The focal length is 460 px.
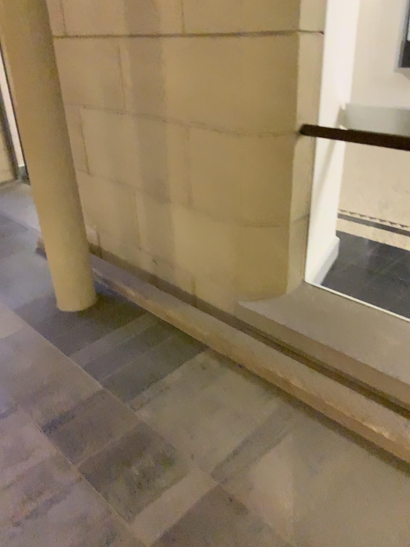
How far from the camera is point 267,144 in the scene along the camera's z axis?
1.97 m

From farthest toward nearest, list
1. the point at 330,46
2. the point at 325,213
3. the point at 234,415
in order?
the point at 325,213 > the point at 330,46 > the point at 234,415

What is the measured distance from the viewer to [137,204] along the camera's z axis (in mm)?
2719

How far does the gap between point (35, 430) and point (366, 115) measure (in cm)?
215

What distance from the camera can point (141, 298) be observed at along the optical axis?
98.2 inches

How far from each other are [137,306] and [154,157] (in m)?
0.81

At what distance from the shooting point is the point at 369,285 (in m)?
2.66

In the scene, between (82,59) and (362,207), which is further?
(362,207)

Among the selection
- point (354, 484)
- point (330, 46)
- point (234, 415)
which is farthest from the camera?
point (330, 46)

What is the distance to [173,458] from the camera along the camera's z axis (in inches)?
64.7

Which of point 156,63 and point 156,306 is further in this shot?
point 156,306

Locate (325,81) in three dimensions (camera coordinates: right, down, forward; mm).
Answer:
(521, -830, 1985)

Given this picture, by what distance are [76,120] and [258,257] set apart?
61.6 inches

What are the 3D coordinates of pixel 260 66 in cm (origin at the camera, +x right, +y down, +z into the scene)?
(22, -83, 183)

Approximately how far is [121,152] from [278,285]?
1.17m

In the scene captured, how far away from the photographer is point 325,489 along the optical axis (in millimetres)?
1514

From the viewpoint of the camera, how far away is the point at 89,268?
2.76 m

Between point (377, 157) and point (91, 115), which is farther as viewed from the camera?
point (377, 157)

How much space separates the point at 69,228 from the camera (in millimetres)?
2339

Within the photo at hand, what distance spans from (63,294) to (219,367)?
0.98m

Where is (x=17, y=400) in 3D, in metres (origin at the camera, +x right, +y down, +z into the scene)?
(-0.78, 0.53, 1.93)

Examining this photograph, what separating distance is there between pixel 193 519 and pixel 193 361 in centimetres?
76

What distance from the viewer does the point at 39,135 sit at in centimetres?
208
